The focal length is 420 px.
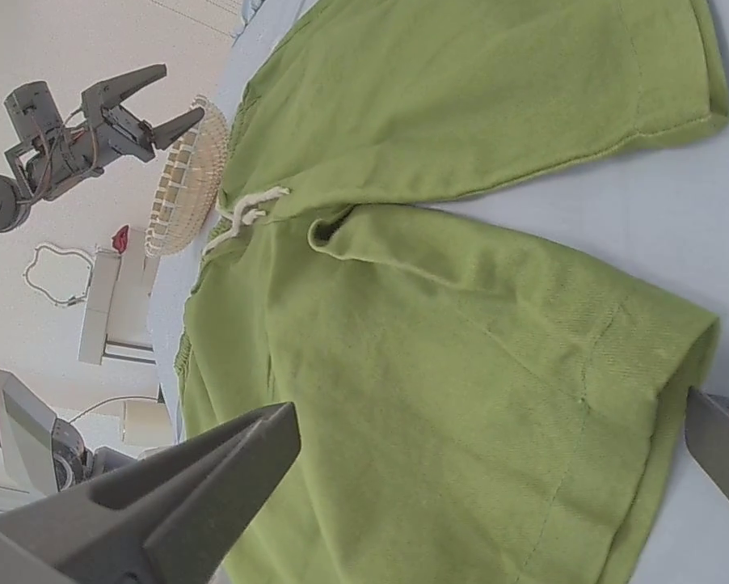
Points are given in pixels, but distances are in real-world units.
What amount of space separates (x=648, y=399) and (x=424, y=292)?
0.095 m

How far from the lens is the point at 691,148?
3.36 inches

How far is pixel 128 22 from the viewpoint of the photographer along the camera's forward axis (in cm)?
208.4

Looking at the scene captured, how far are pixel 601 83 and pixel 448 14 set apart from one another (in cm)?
10.4

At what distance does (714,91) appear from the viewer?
7.5cm

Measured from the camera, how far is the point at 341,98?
0.252 m

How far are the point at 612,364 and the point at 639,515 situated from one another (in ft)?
0.137

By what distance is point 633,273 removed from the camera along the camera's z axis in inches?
3.90

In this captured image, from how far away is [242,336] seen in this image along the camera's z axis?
0.331 m

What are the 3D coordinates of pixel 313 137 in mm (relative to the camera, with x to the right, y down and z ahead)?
(-38, -104, 281)

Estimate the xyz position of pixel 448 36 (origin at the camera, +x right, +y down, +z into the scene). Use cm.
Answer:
(3.5, -11.8, 16.9)

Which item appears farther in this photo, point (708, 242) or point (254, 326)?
point (254, 326)

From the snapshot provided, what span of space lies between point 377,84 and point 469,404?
173 mm

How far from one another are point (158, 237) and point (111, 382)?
327.8 cm

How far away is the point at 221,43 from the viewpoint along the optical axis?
7.428 feet

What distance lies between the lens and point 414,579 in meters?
0.132

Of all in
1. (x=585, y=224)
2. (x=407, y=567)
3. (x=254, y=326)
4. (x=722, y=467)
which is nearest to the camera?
(x=722, y=467)

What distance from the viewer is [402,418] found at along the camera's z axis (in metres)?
0.165

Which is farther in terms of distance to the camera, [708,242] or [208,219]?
[208,219]

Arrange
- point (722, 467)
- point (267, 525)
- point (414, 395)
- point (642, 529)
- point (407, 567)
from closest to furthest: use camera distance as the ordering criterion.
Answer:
point (722, 467) → point (642, 529) → point (407, 567) → point (414, 395) → point (267, 525)

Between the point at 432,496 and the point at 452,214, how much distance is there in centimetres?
10.4

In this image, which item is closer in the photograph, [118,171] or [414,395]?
[414,395]

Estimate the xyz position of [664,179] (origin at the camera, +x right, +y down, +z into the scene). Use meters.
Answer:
(0.082, -0.028, 0.092)
